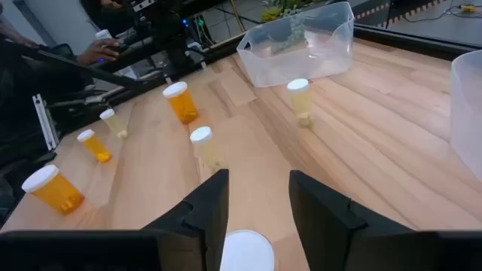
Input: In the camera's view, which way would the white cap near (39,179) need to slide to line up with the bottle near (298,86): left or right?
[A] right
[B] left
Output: [A] right
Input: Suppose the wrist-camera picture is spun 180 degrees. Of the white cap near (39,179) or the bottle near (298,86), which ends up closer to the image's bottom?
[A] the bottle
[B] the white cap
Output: [A] the bottle
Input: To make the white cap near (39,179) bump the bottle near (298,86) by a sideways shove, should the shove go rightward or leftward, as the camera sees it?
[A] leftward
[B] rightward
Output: [B] rightward
